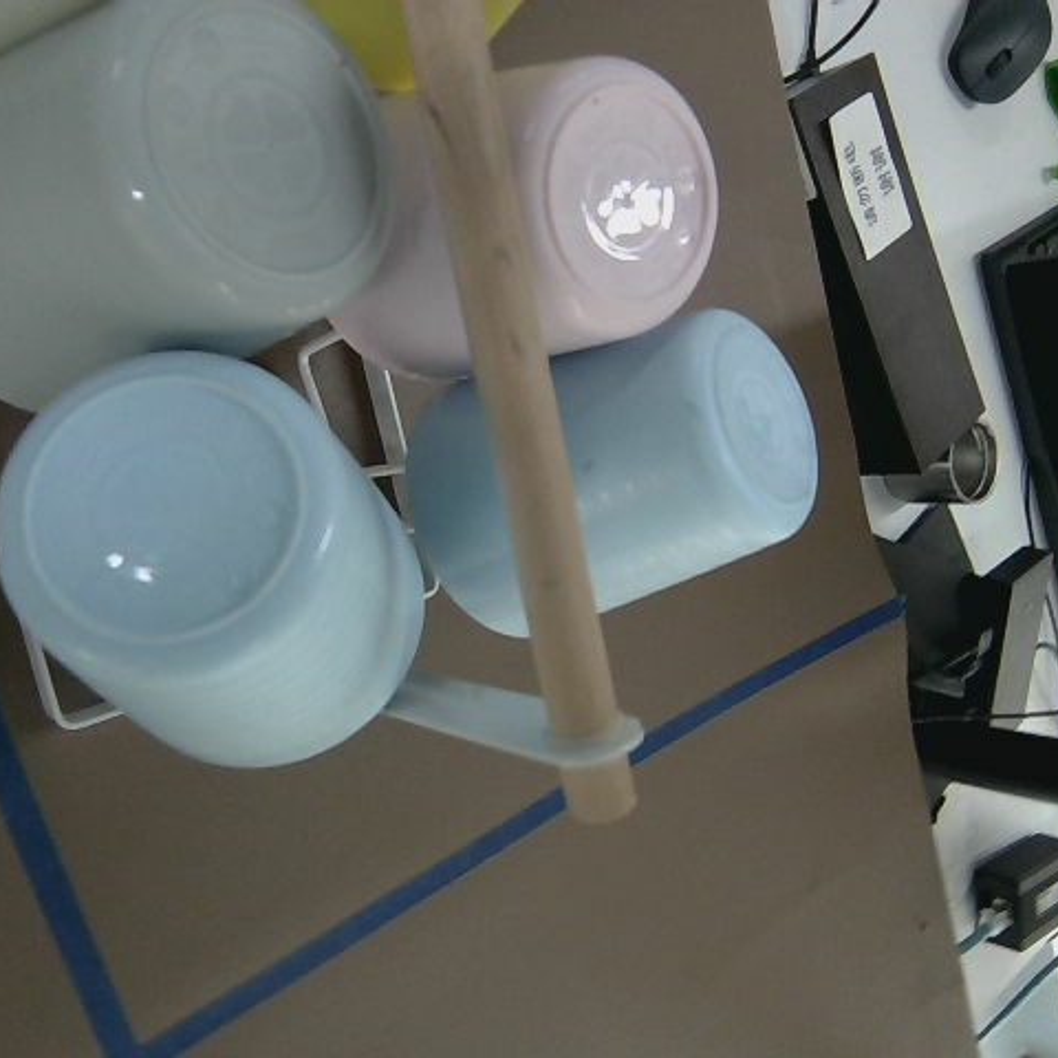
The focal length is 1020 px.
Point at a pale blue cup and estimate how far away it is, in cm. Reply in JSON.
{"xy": [199, 549], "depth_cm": 16.2}
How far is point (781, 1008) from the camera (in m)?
0.483
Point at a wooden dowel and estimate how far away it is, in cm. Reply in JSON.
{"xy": [468, 144], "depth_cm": 16.8}
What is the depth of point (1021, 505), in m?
0.762
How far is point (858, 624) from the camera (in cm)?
50.8
